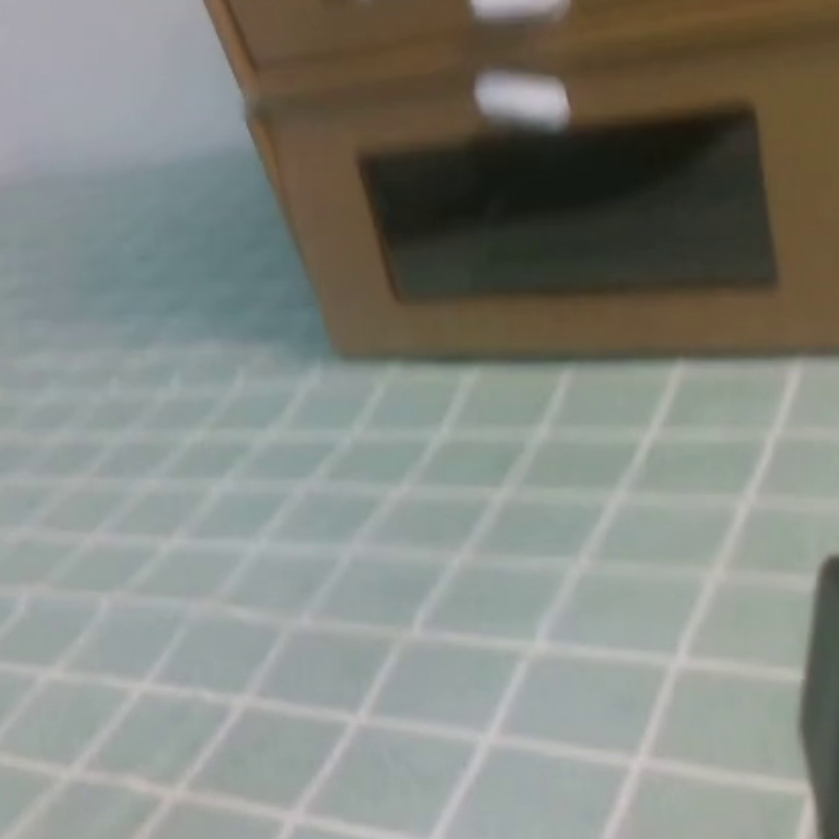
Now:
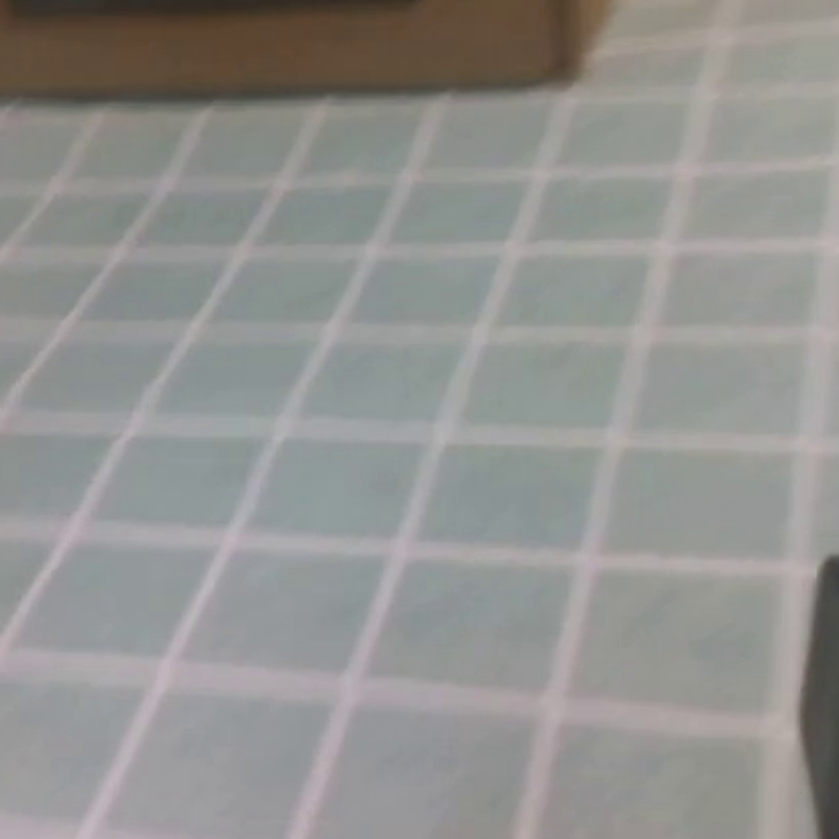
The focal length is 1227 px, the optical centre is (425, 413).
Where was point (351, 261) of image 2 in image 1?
[730, 502]
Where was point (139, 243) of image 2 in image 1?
[520, 486]
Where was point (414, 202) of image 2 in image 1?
[781, 456]
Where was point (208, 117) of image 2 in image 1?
[575, 375]
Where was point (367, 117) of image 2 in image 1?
[727, 376]
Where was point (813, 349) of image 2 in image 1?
out of view
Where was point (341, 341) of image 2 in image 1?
[720, 583]
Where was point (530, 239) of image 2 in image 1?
out of view
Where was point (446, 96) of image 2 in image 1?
[804, 359]
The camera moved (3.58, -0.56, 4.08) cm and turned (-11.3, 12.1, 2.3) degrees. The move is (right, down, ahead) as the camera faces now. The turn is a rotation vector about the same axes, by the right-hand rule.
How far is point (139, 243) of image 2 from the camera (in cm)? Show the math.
Same point in image 1: (520, 486)
Lens distortion: small
Without the rotation = (520, 486) rotated by (11.3, -12.1, -2.3) degrees = (257, 243)
Parallax in x = 257 - 139 = 118 px
Pixels from centre = 257 - 425 = -168 px
Depth = (focal length · move right - pixels from centre · move ahead) / parallax = (1227 · 3.58 - (-168) · 4.08) / 118 = (4392.66 - (-685.44)) / 118 = 5078.1 / 118 = 43.0 cm
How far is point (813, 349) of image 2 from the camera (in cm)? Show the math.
Same point in image 1: out of view, so can't triangulate
Estimated depth ≈ 33.9 cm
